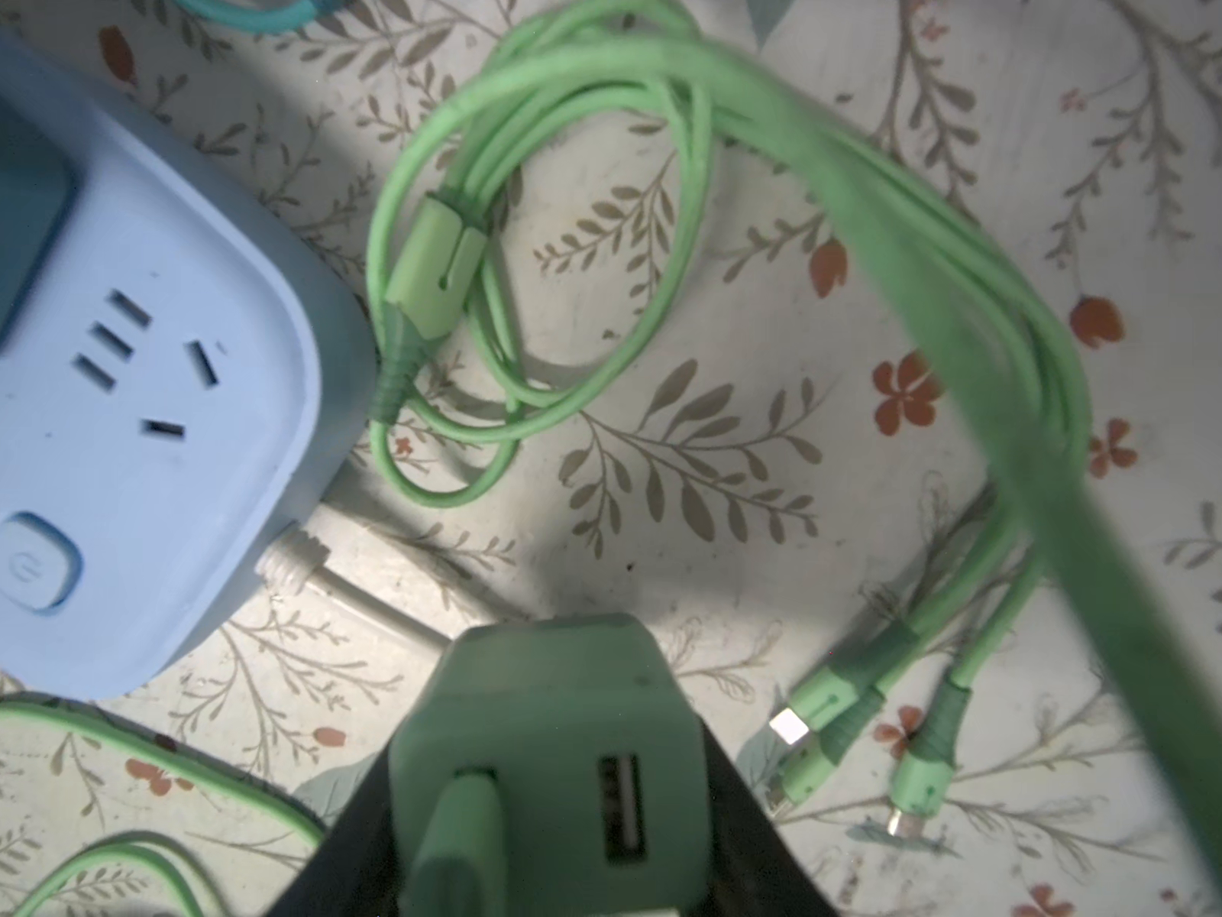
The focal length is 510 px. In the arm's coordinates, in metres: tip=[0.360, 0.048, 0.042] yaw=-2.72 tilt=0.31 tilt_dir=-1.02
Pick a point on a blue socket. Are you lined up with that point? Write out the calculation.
Blue socket: at (87, 476)
Where the gripper would land: (557, 642)
Gap right in the image: about -0.086 m
Gap up in the image: about 0.044 m
Image right, in the arm's axes = (cos(yaw), sin(yaw)) = (cos(-2.72), sin(-2.72)) = (-0.912, -0.409)
Image up, in the arm's axes = (-sin(yaw), cos(yaw)) = (0.409, -0.912)
Move = gap right * image right + gap up * image up = -0.086 * (-0.912, -0.409) + 0.044 * (0.409, -0.912) = (0.096, -0.005) m
Target = tip + move = (0.360, 0.048) + (0.096, -0.005) = (0.456, 0.043) m
Length of the move = sqrt(0.096^2 + (-0.005)^2) = 0.096 m
Lined up (within 0.02 m)? 0.096 >= 0.02, so no
